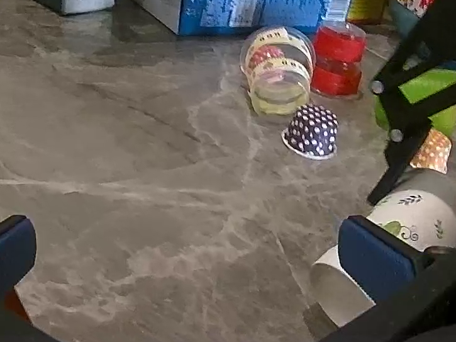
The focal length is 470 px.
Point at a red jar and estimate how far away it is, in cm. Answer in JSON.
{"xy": [338, 45], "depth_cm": 48.0}
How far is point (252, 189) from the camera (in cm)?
33.7
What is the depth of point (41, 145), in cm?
34.7
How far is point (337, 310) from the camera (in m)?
0.227
